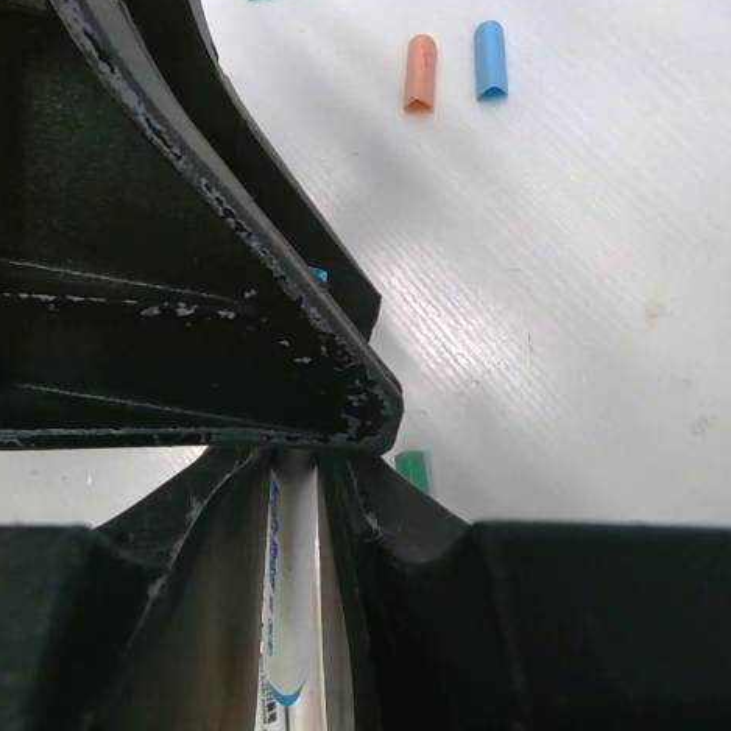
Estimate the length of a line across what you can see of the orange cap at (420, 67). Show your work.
Physical size ≈ 3.3 cm
Opposite edges: (418, 112), (423, 34)
Size in the image = sqrt((423 - 418)^2 + (112 - 34)^2) = 78 px
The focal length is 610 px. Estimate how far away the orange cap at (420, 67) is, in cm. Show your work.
Depth = focal length * physical size / size in the image = 610 * 3.3 / 78 = 25.8 cm
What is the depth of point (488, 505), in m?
0.248
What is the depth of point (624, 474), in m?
0.237
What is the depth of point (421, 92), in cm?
25.8
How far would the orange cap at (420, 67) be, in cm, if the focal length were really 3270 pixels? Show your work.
Depth = focal length * physical size / size in the image = 3270 * 3.3 / 78 = 138.3 cm
